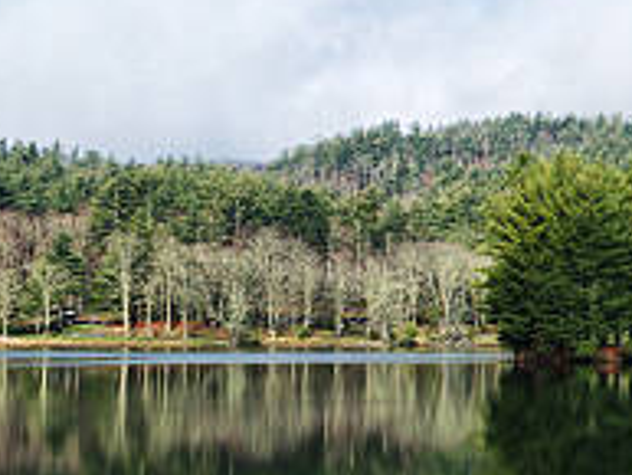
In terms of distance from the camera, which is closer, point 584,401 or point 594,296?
point 584,401

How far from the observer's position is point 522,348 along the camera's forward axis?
235 ft

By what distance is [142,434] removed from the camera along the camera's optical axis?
106ft

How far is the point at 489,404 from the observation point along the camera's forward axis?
40605mm

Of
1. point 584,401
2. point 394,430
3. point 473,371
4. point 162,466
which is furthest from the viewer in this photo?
point 473,371

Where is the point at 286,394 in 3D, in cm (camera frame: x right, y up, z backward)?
(-95, -549, -4536)

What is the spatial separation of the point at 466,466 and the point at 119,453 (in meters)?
7.77

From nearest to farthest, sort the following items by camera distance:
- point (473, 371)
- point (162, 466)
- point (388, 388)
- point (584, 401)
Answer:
point (162, 466) < point (584, 401) < point (388, 388) < point (473, 371)

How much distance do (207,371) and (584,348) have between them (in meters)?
20.1

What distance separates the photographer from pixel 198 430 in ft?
108

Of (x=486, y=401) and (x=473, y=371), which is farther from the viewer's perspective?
(x=473, y=371)

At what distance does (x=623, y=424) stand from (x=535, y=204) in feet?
126

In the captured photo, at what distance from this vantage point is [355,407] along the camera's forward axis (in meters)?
39.7

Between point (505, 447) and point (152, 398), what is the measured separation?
59.0 feet

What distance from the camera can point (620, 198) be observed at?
69.0 m

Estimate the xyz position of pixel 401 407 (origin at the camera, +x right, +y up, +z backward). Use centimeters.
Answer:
(264, -523, -3943)

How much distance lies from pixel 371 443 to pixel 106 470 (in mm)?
6558

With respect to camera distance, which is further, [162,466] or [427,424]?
[427,424]

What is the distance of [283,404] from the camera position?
134 ft

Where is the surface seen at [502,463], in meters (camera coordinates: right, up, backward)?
(3.81, -4.61, -25.88)

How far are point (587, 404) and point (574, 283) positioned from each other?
28175 mm

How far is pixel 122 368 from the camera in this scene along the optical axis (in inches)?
2549

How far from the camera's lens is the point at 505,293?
70.1 meters
